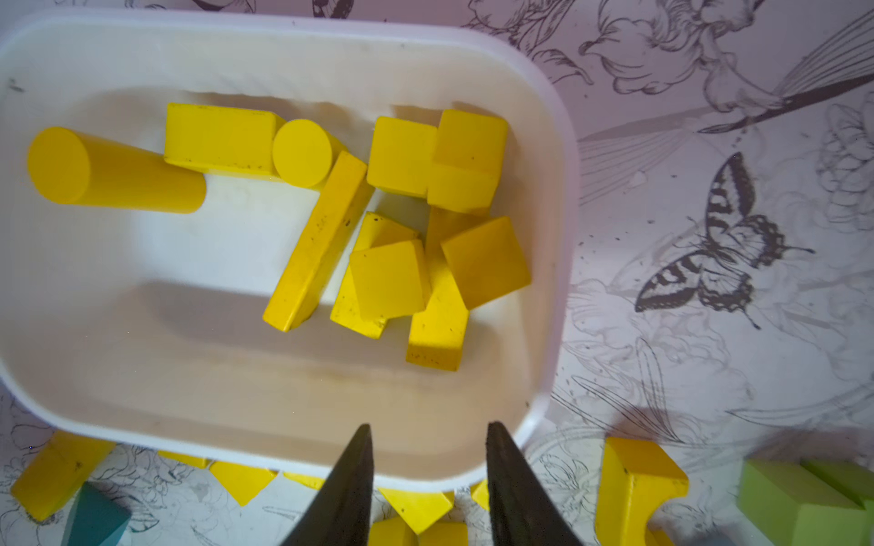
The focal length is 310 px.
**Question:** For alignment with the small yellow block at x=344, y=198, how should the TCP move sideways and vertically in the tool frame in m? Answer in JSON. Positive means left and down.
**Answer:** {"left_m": 0.043, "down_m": -0.049}

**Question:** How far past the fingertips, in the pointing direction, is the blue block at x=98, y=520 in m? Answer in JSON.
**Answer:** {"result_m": 0.048}

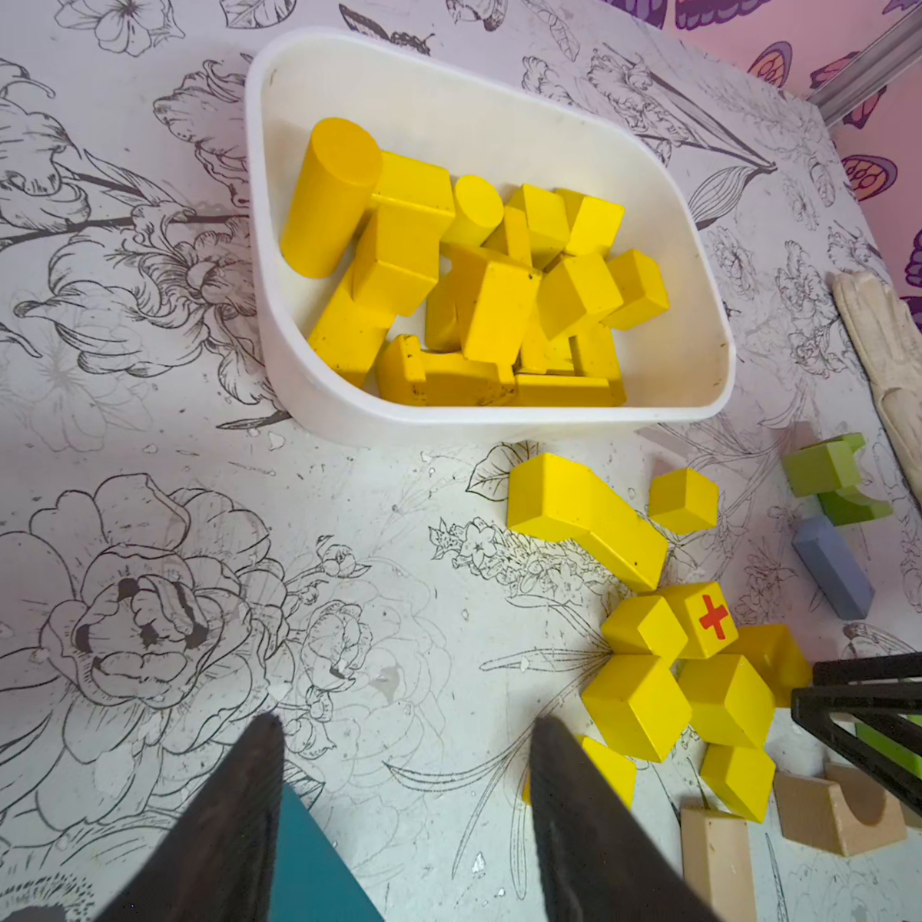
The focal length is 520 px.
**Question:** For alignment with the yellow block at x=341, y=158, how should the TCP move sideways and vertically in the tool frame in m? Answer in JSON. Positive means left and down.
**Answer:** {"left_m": 0.027, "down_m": -0.093}

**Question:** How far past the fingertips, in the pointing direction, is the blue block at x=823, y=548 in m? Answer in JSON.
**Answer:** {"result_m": 0.214}

